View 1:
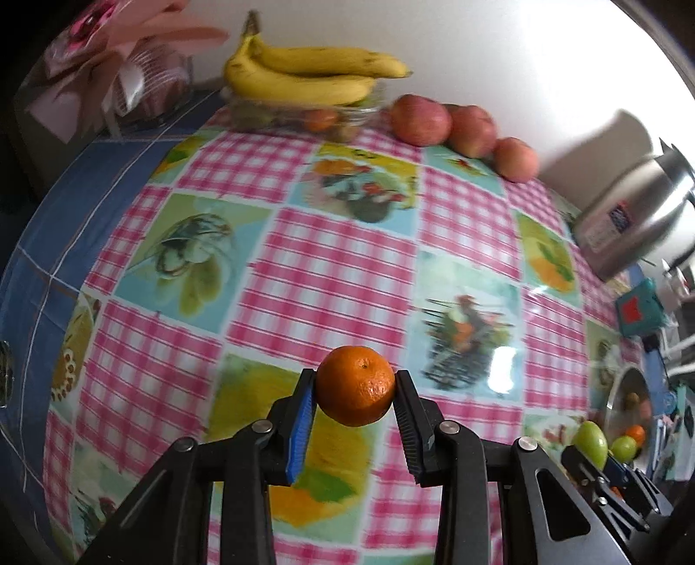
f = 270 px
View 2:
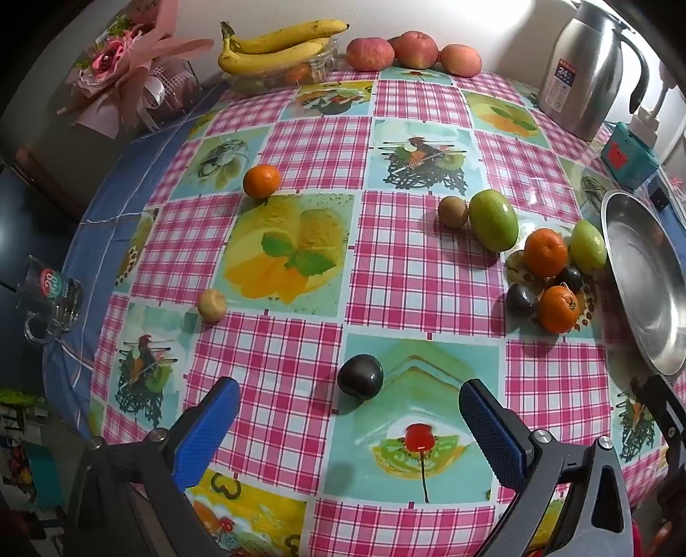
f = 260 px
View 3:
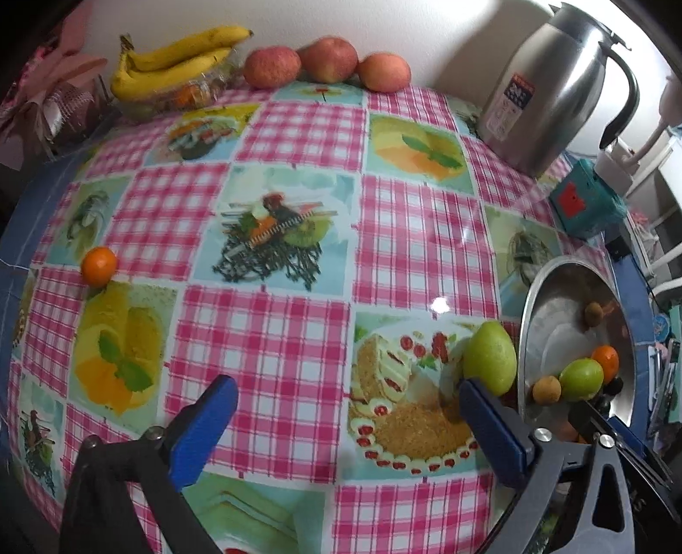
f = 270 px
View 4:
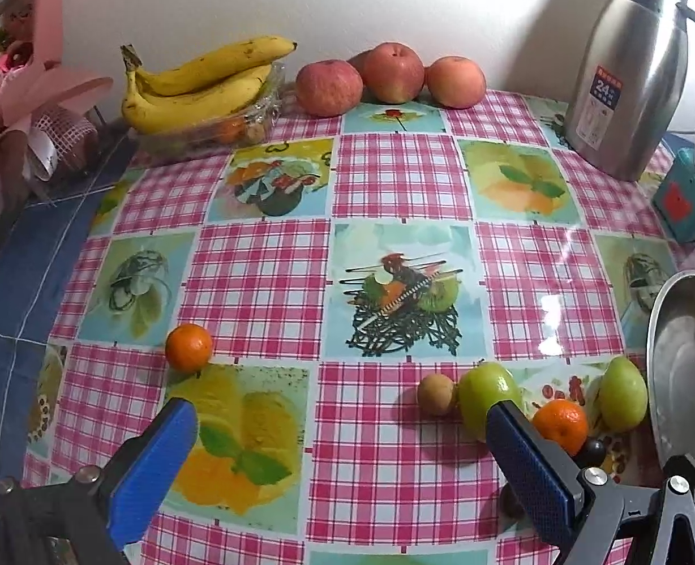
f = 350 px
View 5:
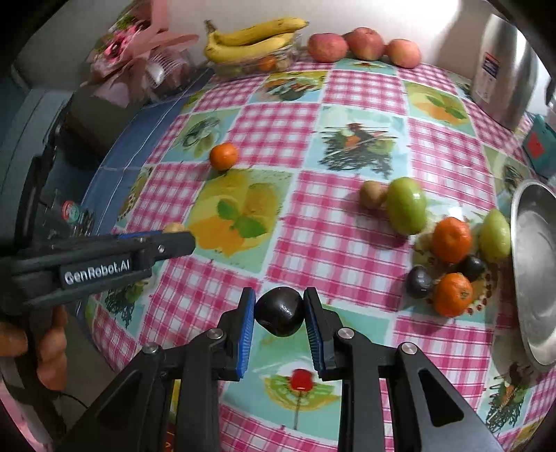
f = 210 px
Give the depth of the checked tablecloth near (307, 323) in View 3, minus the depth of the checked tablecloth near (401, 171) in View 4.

-5.7 in.

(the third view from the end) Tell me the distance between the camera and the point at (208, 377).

Roughly 6.0 in.

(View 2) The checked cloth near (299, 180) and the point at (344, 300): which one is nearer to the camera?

The point at (344, 300).

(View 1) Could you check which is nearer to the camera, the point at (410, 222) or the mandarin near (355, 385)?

The mandarin near (355, 385).

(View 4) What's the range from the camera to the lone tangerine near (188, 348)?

Roughly 8.6 in.

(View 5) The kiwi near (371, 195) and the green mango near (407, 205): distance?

Roughly 1.4 in.

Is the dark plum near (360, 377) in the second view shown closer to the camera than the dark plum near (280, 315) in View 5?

No.

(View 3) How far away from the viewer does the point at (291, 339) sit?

Roughly 6.6 in.

